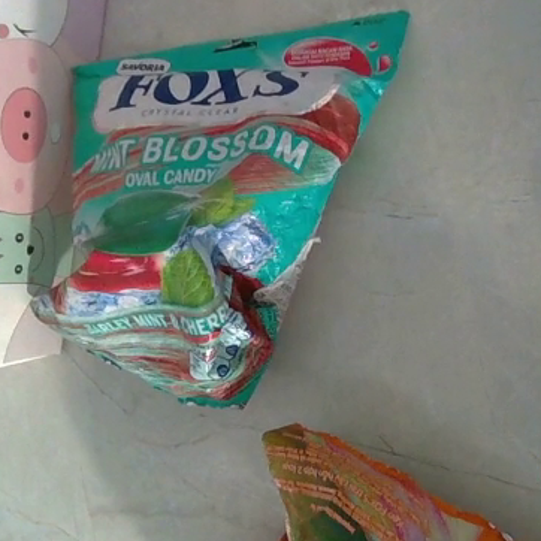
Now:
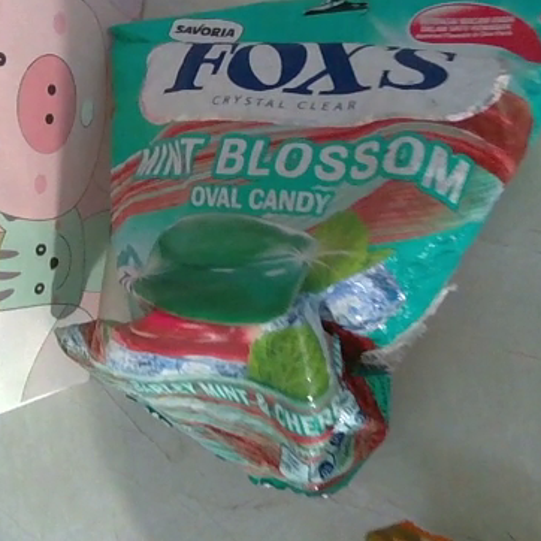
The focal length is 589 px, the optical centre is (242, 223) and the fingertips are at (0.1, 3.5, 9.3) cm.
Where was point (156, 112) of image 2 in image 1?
[103, 125]
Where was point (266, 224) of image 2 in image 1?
[174, 193]
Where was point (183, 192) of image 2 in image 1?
[120, 179]
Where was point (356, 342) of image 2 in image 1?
[247, 283]
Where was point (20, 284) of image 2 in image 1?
[3, 264]
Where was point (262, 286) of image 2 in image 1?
[164, 226]
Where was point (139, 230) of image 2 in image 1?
[90, 210]
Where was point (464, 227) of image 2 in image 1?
[311, 189]
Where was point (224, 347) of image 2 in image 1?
[143, 277]
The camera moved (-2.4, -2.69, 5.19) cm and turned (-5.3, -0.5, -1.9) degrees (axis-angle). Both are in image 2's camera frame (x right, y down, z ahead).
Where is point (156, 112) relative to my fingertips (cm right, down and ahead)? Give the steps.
Same point in image 1: (103, 125)
Lens distortion: small
With the camera's turn undone = (103, 125) rotated by (5.3, 0.5, 1.9) degrees = (110, 64)
Shift in y = 64 - 112 = -48 px
Pixels from centre = 64 - 223 = -159 px
Depth = (focal length * move down - pixels from centre * move ahead) / shift = (589 * (-2.69) - (-159) * 5.19) / (-48) = (-1584.41 - (-825.21)) / (-48) = -759.2 / (-48) = 15.8 cm
Right of the camera = (x - centre x) * depth / focal length = (156 - 242) * 15.8 / 589 = -2.3 cm
Down from the camera = (y - centre y) * depth / focal length = (112 - 223) * 15.8 / 589 = -3.0 cm
From the fingertips = (right, down, depth) - fingertips = (-2.3, -3.0, 15.8) - (0.1, 3.5, 9.3) = (-2.4, -6.5, 6.5) cm
Between the fingers? no
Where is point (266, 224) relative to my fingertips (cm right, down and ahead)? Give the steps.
Same point in image 1: (174, 193)
Lens distortion: small
With the camera's turn undone = (174, 193) rotated by (5.3, 0.5, 1.9) degrees = (181, 136)
Shift in y = 136 - 224 = -88 px
Pixels from centre = 136 - 223 = -87 px
Depth = (focal length * move down - pixels from centre * move ahead) / shift = (589 * (-2.69) - (-87) * 5.19) / (-88) = (-1584.41 - (-451.53)) / (-88) = -1132.88 / (-88) = 12.9 cm
Right of the camera = (x - centre x) * depth / focal length = (266 - 242) * 12.9 / 589 = 0.5 cm
Down from the camera = (y - centre y) * depth / focal length = (224 - 223) * 12.9 / 589 = 0.0 cm
From the fingertips = (right, down, depth) - fingertips = (0.5, 0.0, 12.9) - (0.1, 3.5, 9.3) = (0.4, -3.5, 3.6) cm
Between the fingers? no
